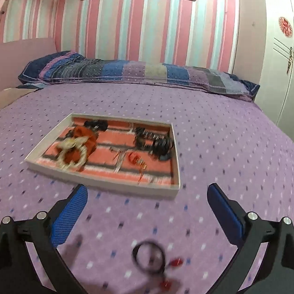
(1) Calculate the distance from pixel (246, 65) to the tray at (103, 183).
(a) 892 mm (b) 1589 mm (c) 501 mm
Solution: (b) 1589 mm
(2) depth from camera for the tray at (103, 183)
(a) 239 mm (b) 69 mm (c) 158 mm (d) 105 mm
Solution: (a) 239 mm
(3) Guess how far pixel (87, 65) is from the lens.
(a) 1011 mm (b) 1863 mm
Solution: (a) 1011 mm
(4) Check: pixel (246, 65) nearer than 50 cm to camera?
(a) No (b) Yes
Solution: (a) No
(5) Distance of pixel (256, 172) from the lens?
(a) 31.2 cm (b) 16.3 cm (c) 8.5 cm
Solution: (a) 31.2 cm
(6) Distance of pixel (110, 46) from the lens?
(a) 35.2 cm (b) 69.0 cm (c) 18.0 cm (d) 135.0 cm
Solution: (d) 135.0 cm
